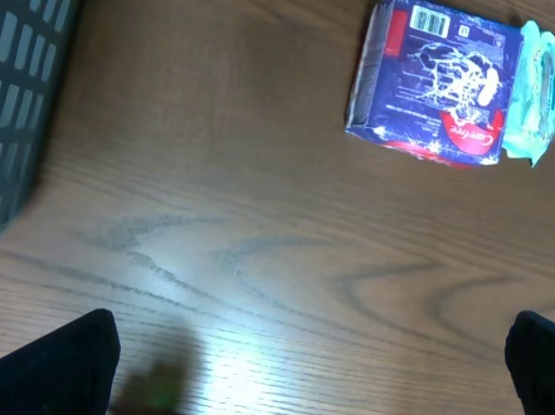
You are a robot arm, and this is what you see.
range to the green packet from gripper tips = 0.353 m
vertical error from the gripper axis to the barcode label, wrist view = Up: 0.050 m
left or right from the fingertips to the barcode label = Right
the barcode label forward distance from tips along the approach axis = 0.283 m
